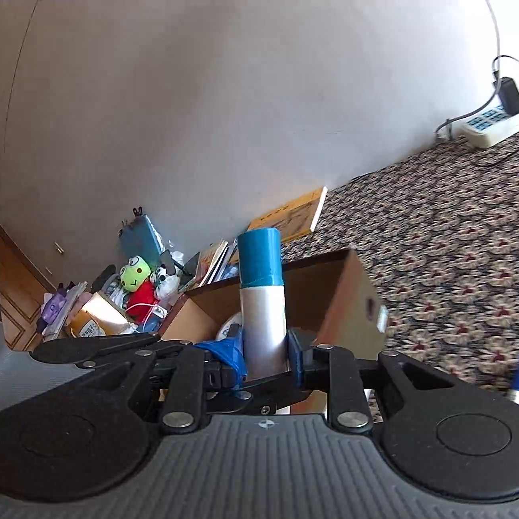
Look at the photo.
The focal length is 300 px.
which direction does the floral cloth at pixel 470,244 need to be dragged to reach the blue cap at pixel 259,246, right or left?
left
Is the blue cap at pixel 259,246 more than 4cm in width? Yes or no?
no
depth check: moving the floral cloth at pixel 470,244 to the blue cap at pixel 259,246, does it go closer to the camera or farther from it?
closer
